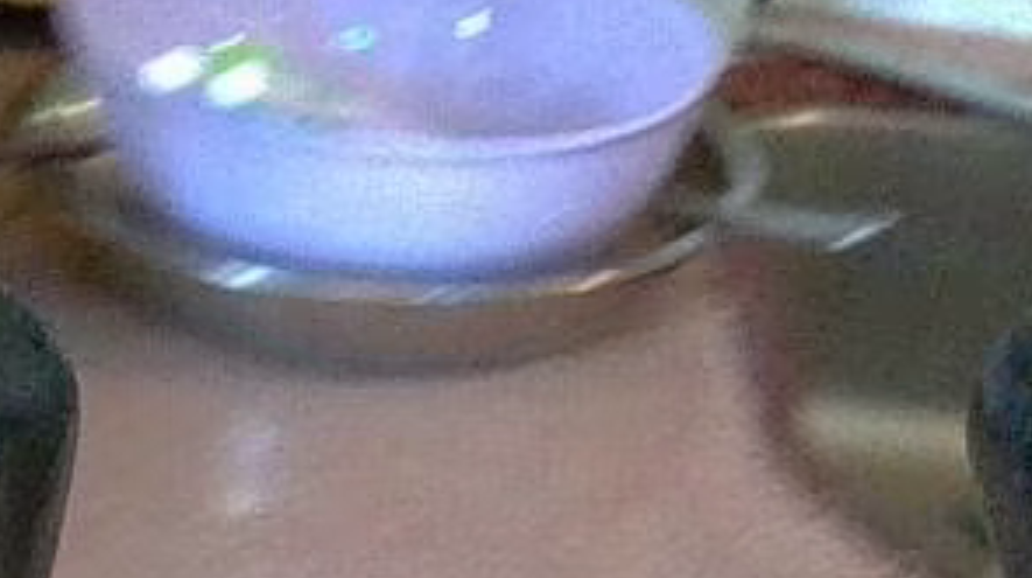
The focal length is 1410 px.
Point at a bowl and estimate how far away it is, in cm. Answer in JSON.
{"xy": [386, 82], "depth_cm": 34.7}
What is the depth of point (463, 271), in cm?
27.9
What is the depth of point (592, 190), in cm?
27.6
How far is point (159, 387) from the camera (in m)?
0.29
